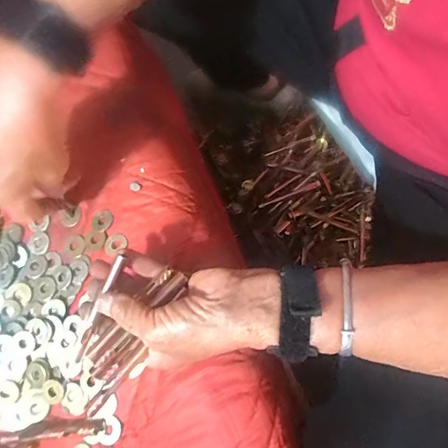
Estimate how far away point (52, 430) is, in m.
0.340
